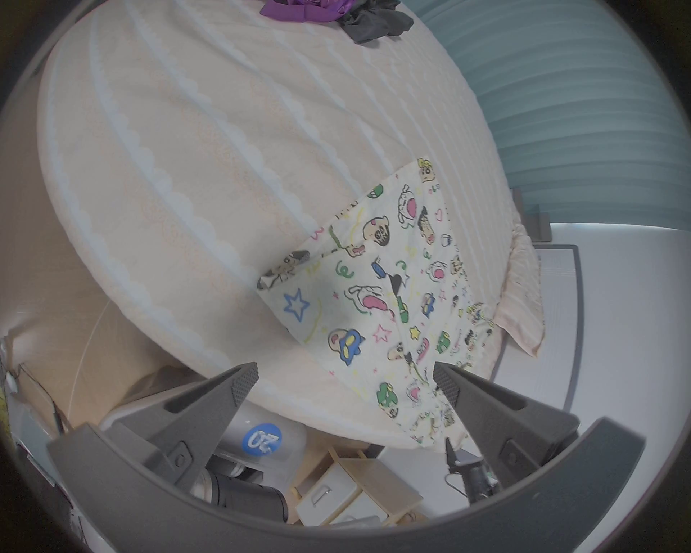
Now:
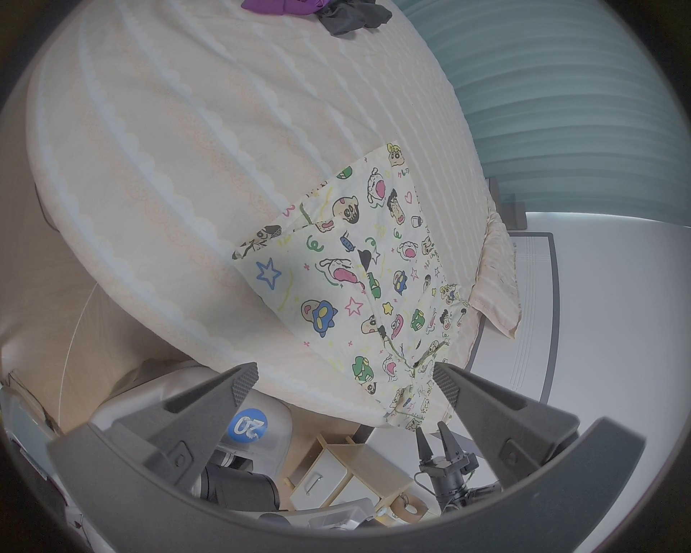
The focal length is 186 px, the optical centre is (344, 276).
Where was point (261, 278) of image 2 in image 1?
[288, 310]
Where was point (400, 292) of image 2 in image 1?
[427, 315]
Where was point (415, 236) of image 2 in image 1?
[444, 255]
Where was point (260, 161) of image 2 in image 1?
[287, 179]
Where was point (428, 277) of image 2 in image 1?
[455, 297]
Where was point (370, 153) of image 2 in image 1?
[401, 169]
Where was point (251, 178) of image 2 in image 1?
[277, 198]
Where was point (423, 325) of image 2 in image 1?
[448, 347]
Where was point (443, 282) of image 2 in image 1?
[469, 302]
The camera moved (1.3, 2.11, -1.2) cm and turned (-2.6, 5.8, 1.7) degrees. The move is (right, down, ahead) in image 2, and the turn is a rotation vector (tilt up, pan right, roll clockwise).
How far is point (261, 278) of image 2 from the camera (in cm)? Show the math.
Match in image 1: (288, 310)
Lens distortion: small
Without the rotation = (288, 310) rotated by (2.6, -5.8, -1.7) degrees = (268, 304)
Disparity in y = 304 - 278 = 26 px
Pixels from centre = 304 - 276 = 28 px
Depth = (focal length * move down - pixels from centre * move ahead) / disparity = (186 * 2.11 - 28 * (-1.2)) / 26 = (392.46 - (-33.6)) / 26 = 426.06 / 26 = 16.4 cm
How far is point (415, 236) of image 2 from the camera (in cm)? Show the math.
Match in image 1: (444, 255)
Lens distortion: too large to triangulate
Depth by eye ≈ 35.3 cm
